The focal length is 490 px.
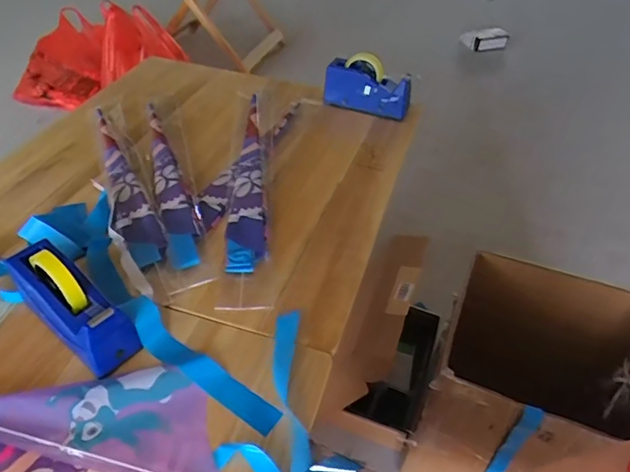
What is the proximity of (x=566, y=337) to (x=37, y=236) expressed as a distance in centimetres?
104.5

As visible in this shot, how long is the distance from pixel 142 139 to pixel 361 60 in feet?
1.778

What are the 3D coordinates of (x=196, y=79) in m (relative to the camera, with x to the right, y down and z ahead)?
(-0.316, -0.419, 1.312)

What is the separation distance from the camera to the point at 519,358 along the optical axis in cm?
109.8

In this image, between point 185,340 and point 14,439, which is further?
point 185,340

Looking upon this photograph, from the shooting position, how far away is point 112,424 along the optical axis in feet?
2.021

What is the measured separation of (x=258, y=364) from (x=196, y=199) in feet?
1.232

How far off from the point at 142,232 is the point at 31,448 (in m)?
0.370

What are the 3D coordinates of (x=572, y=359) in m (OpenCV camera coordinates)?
(0.554, 0.267, 1.055)

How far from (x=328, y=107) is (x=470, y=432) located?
0.828 meters

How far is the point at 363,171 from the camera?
1.043 metres

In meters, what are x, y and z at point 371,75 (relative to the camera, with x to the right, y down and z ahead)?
(0.137, -0.386, 1.178)

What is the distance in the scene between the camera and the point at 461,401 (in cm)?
79.1

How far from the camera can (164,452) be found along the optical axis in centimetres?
59.7

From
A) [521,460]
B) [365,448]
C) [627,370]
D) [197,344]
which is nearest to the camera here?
[197,344]

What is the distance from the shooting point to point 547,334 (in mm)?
1050

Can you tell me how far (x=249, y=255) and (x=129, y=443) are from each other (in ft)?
1.121

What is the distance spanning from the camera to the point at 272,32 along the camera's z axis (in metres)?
2.718

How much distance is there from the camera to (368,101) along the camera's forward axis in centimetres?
120.7

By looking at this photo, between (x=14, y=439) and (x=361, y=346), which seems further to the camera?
(x=361, y=346)

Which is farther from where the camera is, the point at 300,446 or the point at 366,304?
the point at 366,304

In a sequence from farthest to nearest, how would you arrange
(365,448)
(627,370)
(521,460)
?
(365,448) → (627,370) → (521,460)

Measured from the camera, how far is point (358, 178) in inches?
40.50
